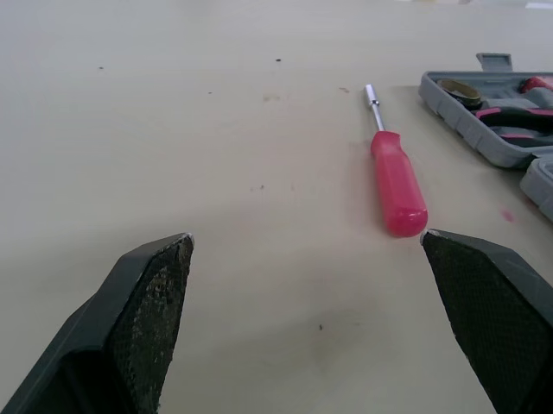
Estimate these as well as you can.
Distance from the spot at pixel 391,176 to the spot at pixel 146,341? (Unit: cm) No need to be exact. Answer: 17 cm.
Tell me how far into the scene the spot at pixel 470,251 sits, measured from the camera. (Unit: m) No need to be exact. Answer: 0.08 m.
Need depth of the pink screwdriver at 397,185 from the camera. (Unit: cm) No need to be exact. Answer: 20 cm.
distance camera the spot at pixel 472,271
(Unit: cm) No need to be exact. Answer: 8 cm.
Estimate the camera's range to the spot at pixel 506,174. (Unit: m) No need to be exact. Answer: 0.24 m.
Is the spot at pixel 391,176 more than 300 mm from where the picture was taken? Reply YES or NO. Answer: NO.
